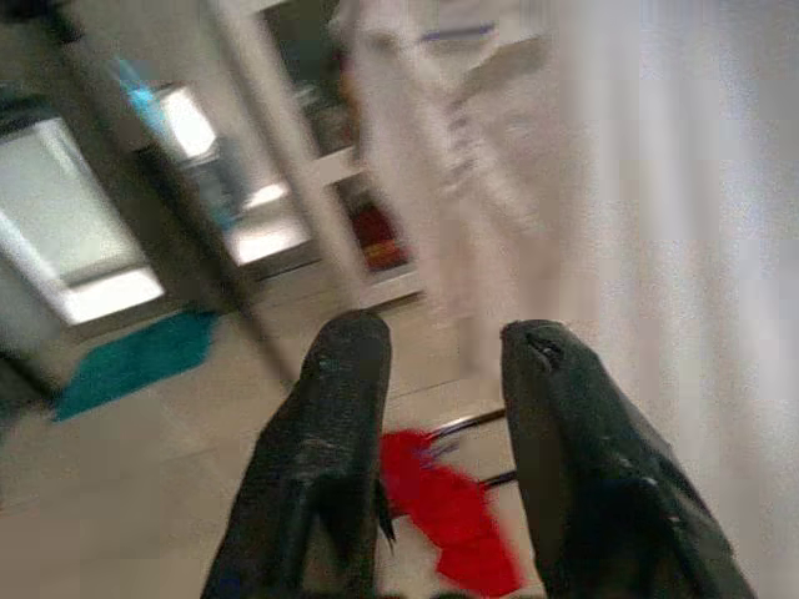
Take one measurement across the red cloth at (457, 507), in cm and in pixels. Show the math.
True size ≈ 12.1 cm
Edge pixels: (423, 532), (483, 489)
Apparent size = √((483 − 423)² + (532 − 489)²) = 74 px
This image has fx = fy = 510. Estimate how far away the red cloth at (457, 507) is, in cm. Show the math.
Distance from the camera = focal length × true size / apparent size = 510 × 12.1 / 74 = 83.4 cm
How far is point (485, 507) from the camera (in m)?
0.823
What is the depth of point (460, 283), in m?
0.727
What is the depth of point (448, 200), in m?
0.638
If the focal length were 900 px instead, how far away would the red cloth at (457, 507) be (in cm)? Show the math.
Distance from the camera = focal length × true size / apparent size = 900 × 12.1 / 74 = 147.2 cm
